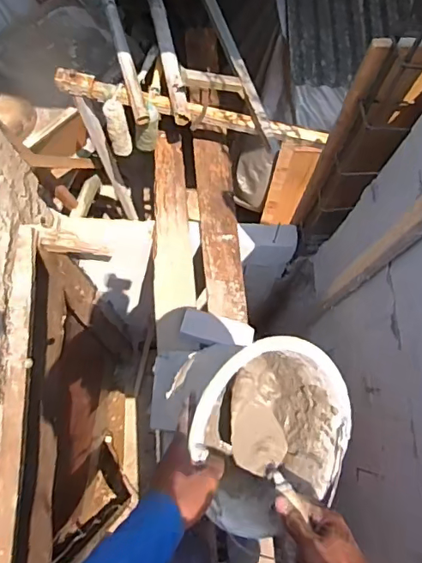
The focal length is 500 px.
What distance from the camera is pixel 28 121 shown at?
1852 mm

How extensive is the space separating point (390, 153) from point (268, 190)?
1819 mm

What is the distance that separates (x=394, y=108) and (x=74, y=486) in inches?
85.36

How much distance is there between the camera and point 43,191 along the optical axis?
2002 millimetres

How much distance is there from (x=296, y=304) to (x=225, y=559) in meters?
0.772

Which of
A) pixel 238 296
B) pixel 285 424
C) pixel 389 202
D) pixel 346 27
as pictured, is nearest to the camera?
pixel 285 424

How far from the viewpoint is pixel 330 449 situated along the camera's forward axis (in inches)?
28.25

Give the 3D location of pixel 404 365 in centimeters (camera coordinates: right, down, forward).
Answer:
(36.8, 15.5, 95.5)

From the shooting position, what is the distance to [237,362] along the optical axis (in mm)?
626

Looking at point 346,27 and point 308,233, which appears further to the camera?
point 346,27

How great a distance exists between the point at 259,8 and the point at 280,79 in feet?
1.081

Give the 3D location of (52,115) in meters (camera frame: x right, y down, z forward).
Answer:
(-0.610, -0.645, 1.868)

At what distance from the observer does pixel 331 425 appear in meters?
0.721

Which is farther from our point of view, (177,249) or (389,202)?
(177,249)

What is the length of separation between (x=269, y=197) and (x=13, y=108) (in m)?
1.459

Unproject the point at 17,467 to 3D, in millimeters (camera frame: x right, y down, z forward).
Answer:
(-389, 369, 1052)

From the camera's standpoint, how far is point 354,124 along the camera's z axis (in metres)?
0.972

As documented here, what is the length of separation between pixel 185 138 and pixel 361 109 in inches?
32.54

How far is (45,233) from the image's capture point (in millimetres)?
1225

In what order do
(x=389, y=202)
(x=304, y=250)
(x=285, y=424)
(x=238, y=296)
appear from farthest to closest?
(x=304, y=250) > (x=238, y=296) > (x=389, y=202) > (x=285, y=424)

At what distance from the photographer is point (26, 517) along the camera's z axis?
1.257 metres

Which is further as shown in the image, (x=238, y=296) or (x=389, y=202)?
(x=238, y=296)

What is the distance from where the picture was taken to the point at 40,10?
6.752 feet
